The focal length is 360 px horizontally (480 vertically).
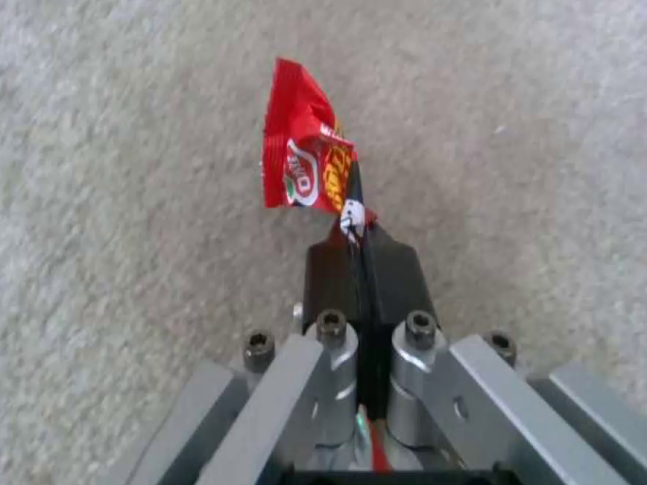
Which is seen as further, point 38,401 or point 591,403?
point 38,401

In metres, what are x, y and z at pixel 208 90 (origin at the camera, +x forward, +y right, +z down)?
(0.151, -0.049, -0.049)

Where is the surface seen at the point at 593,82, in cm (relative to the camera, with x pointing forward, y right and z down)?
(15.9, 12.2, -5.5)

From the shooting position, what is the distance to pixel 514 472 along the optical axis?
65 mm

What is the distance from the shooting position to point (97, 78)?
0.15 metres

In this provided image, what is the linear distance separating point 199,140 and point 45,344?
7.8 centimetres

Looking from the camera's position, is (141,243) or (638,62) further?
(638,62)

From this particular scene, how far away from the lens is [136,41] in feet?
0.51

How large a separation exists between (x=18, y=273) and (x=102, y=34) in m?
0.08

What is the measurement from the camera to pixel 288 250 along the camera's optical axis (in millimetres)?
137

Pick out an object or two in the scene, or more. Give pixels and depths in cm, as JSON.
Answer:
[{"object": "red snack wrapper", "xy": [304, 149], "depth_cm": 12.7}]

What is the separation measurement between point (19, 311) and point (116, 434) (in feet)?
0.17

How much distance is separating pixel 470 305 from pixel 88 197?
0.494 feet

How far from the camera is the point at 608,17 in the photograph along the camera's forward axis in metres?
0.17

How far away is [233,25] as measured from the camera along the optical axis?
0.524 feet

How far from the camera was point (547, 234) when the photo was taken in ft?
0.46

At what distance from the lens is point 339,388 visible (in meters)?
0.09

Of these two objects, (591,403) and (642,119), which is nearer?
(591,403)
